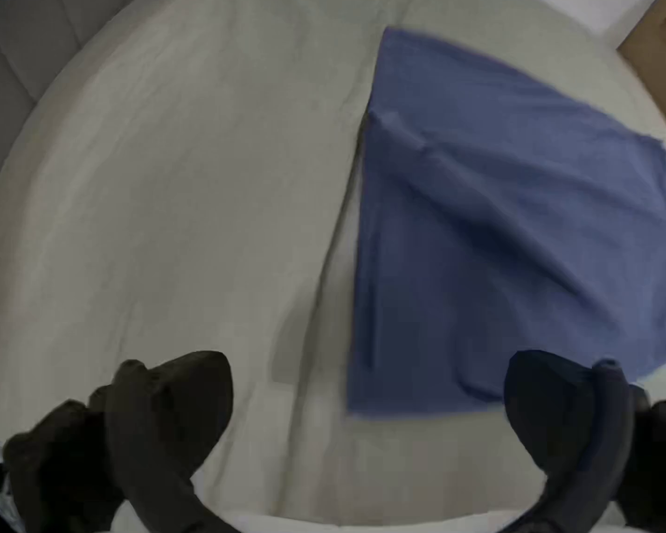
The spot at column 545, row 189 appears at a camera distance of 14.5 cm.
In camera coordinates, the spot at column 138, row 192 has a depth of 14.3 cm.
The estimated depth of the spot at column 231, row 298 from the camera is 13.0 cm.
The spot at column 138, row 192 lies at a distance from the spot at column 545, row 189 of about 28.6 cm.
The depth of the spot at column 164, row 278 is 13.2 cm.
